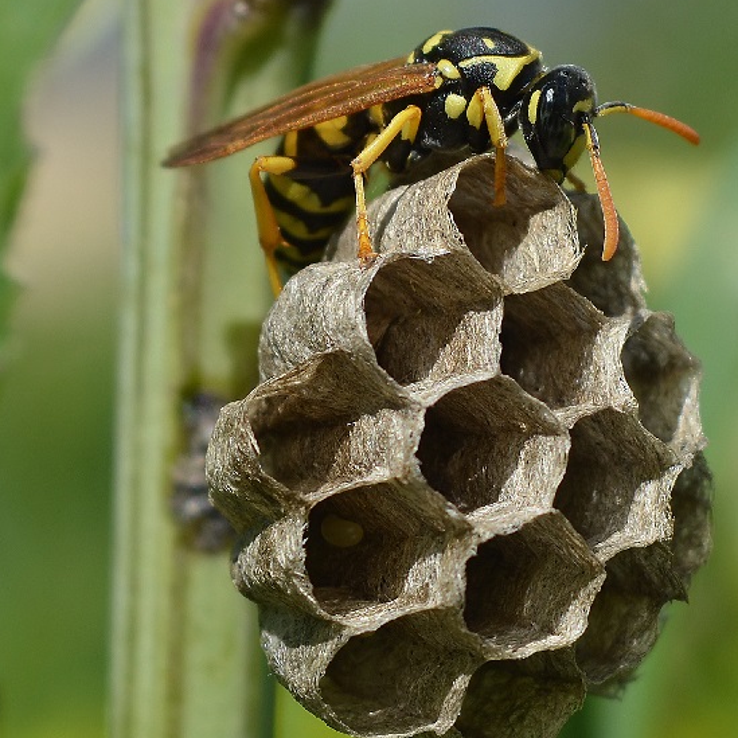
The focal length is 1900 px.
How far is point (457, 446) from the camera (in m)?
0.072
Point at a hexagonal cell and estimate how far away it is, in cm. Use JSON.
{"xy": [331, 425], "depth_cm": 6.8}
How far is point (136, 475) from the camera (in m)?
0.066
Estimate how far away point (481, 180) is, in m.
0.071
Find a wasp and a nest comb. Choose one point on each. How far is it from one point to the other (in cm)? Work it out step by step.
Wasp: at (406, 132), depth ≈ 7.4 cm
Nest comb: at (465, 469), depth ≈ 7.1 cm
Offset in the image plane ≈ 1.3 cm
Depth offset = 7.4 − 7.1 = 0.3 cm
Total distance = √(offset in the image plane² + depth offset²) = √(1.3² + 0.3²) = 1.3 cm
